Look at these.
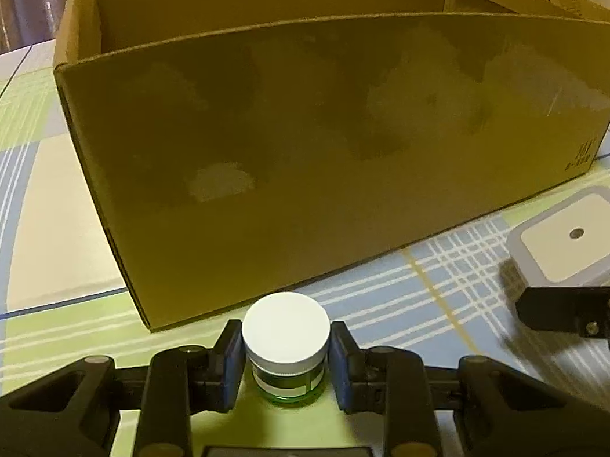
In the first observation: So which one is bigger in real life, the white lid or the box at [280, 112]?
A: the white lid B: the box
B
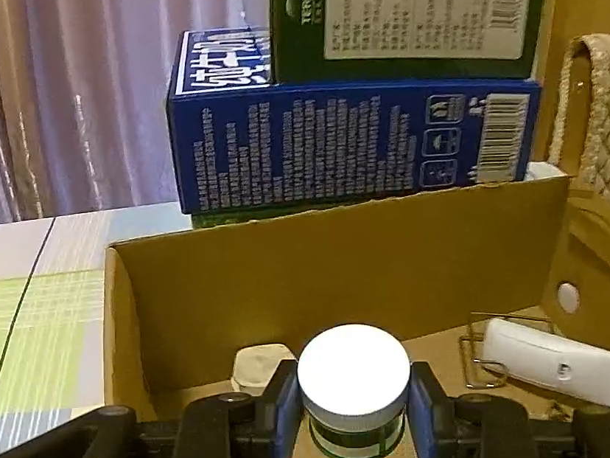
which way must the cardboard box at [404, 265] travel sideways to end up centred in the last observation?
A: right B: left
B
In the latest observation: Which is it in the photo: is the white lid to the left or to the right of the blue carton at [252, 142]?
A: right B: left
A
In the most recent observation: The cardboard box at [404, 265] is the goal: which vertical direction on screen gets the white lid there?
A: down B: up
B
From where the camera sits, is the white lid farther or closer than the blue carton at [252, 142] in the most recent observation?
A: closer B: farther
A
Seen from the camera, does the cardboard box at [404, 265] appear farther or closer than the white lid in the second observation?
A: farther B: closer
A
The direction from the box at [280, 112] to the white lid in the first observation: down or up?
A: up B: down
B
